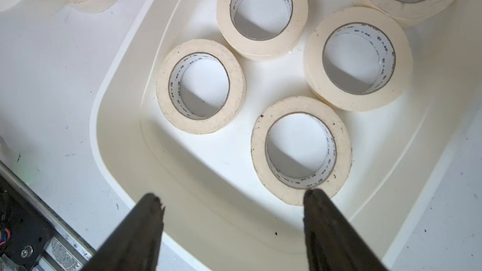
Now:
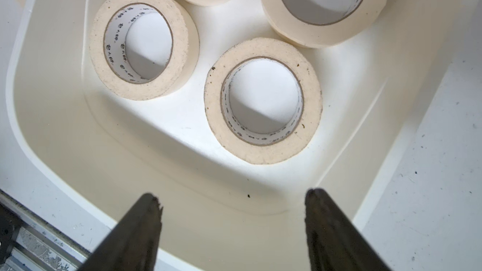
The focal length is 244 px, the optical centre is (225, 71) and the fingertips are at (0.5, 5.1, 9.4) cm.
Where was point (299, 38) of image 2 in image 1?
[336, 102]
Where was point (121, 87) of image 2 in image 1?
[179, 120]
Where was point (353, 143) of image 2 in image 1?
[376, 197]
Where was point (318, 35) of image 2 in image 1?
[352, 101]
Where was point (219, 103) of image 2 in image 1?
[263, 146]
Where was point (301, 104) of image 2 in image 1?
[333, 157]
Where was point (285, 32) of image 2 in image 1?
[325, 95]
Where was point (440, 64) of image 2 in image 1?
[455, 138]
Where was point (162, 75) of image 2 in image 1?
[217, 115]
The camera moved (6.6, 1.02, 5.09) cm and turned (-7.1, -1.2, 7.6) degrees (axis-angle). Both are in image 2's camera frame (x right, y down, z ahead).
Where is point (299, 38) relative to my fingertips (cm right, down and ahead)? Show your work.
Same point in image 1: (336, 102)
Lens distortion: small
Corrected for the turn = (336, 102) rotated by (7.1, 1.2, -7.6) degrees = (343, 57)
Parallax in x = 343 − 299 = 44 px
Pixels from centre = 343 − 225 = 118 px
Depth = (focal length × move right − pixels from centre × move ahead) / parallax = (244 × 6.6 − 118 × 5.09) / 44 = (1610.4 − 600.62) / 44 = 1009.78 / 44 = 22.9 cm
Right of the camera ≈ 7.0 cm
Down from the camera ≈ -2.9 cm
Offset = (right, down, depth) − fingertips = (7.0, -2.9, 22.9) − (0.5, 5.1, 9.4) = (6.5, -8.0, 13.5) cm
Would closing now pinch that exact spot? no
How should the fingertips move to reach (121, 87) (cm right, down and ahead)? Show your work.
Same point in image 1: (179, 120)
Lens distortion: small
Corrected for the turn = (179, 120) rotated by (7.1, 1.2, -7.6) degrees = (190, 94)
Parallax in x = 190 − 121 = 69 px
Pixels from centre = 190 − 225 = -35 px
Depth = (focal length × move right − pixels from centre × move ahead) / parallax = (244 × 6.6 − (-35) × 5.09) / 69 = (1610.4 − (-178.15)) / 69 = 1788.55 / 69 = 25.9 cm
Right of the camera = (x − centre x) × depth / focal length = (121 − 225) × 25.9 / 244 = -11.0 cm
Down from the camera = (y − centre y) × depth / focal length = (87 − 71) × 25.9 / 244 = 1.7 cm
Offset = (right, down, depth) − fingertips = (-11.0, 1.7, 25.9) − (0.5, 5.1, 9.4) = (-11.5, -3.4, 16.5) cm
Would closing now pinch that exact spot? no
